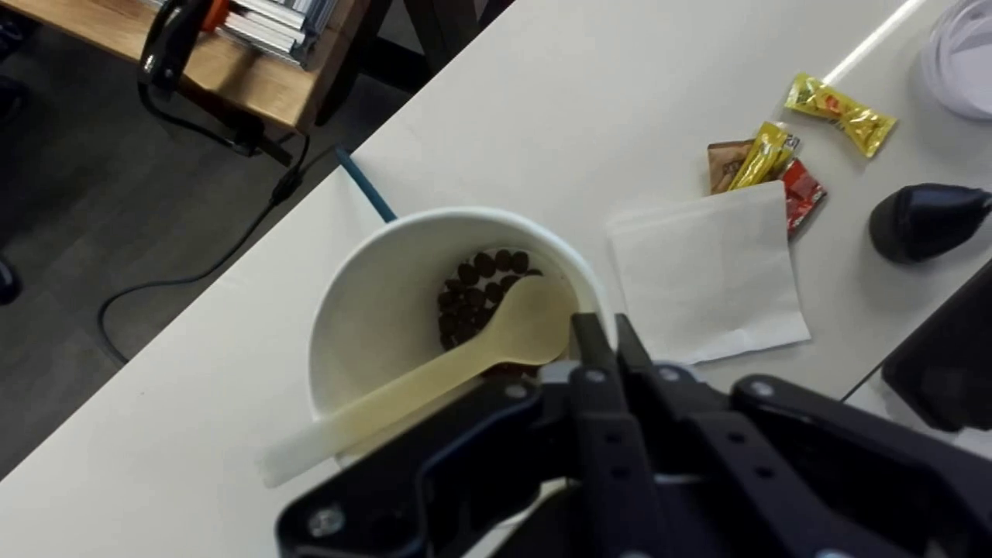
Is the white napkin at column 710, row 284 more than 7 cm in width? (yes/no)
Yes
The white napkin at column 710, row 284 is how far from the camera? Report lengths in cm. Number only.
41.8
